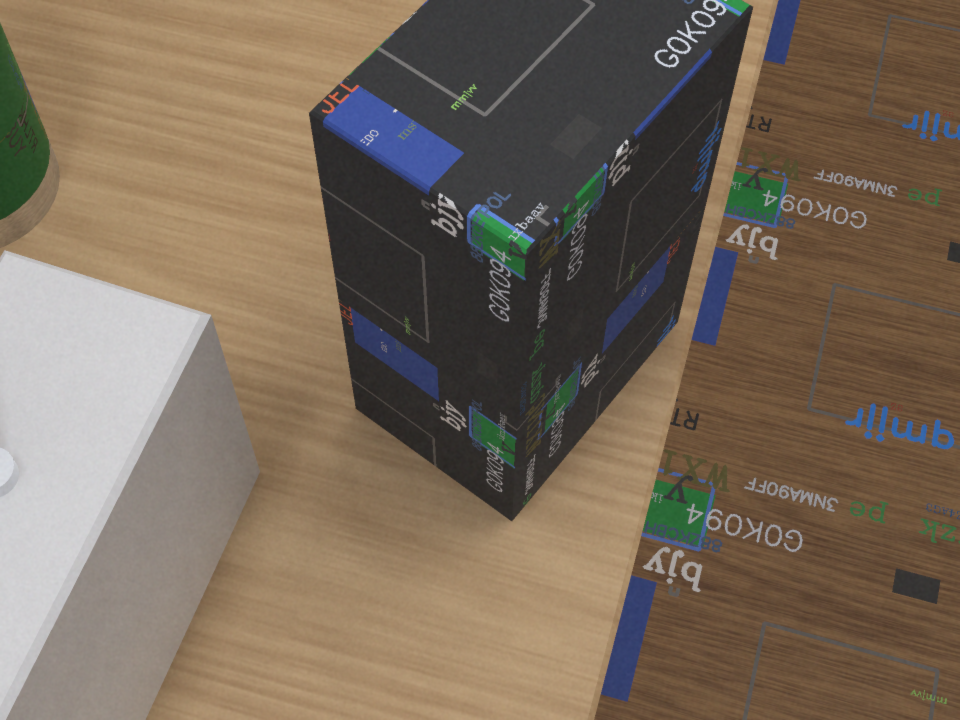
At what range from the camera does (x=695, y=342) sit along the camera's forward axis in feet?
5.137

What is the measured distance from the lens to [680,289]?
49.9 cm

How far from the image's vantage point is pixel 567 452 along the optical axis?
1.634 ft

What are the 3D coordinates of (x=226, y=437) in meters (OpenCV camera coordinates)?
(-0.077, 0.024, 0.450)

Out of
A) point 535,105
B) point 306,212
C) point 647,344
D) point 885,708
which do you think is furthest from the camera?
point 885,708

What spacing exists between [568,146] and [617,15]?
44 millimetres

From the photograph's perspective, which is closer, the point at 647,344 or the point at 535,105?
the point at 535,105

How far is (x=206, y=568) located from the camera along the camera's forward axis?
0.470 metres

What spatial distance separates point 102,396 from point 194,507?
62mm

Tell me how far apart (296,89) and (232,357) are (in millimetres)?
121

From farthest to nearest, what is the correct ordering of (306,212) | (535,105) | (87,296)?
(306,212), (87,296), (535,105)

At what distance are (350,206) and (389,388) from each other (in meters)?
0.096

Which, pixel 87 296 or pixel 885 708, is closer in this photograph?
pixel 87 296

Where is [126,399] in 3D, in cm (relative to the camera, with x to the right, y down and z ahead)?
(-9.4, 1.0, 38.9)

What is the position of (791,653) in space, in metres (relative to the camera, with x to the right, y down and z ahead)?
(0.297, 0.280, 1.403)

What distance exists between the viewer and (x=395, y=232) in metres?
0.383

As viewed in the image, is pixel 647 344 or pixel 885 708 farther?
pixel 885 708

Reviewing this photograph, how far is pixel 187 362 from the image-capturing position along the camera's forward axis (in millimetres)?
397

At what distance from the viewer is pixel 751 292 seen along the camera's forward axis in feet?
5.235

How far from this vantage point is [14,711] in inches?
13.94

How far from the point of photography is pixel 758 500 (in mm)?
1478

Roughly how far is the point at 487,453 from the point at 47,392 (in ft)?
0.447

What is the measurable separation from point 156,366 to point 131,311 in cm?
1.9
